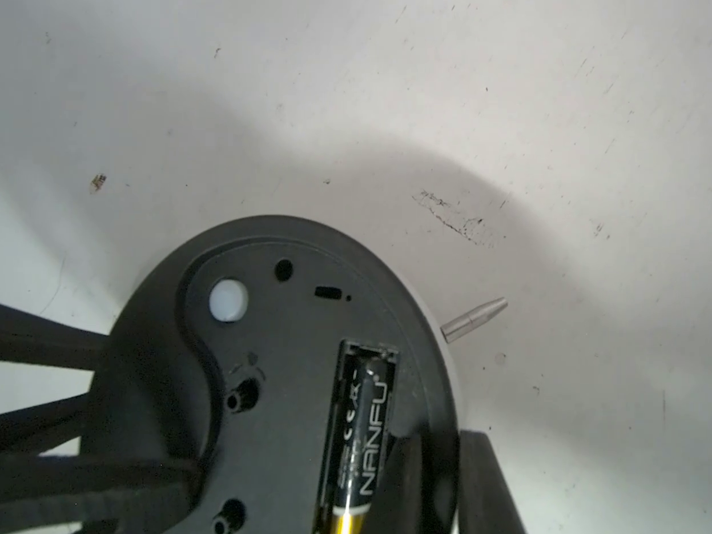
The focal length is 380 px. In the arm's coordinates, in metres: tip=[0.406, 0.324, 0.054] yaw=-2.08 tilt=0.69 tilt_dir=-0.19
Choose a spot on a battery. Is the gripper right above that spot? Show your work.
Battery: pixel (356, 451)
Spot straight below the gripper: (403, 442)
Offset right in the image ≈ -0.012 m
Offset up in the image ≈ -0.002 m
Image right, in the arm's axes = (cos(yaw), sin(yaw)) = (cos(-2.08), sin(-2.08)) = (-0.487, -0.873)
Image up, in the arm's axes = (-sin(yaw), cos(yaw)) = (0.873, -0.487)
Move = offset right × image right + offset up × image up = -0.012 × (-0.487, -0.873) + (-0.002) × (0.873, -0.487) = (0.004, 0.011) m
New position = tip + move = (0.406, 0.324) + (0.004, 0.011) = (0.410, 0.335) m
Distance to move = √(0.004² + 0.011²) = 0.012 m
Lined up (within 0.02 m)? 0.012 < 0.02, so yes
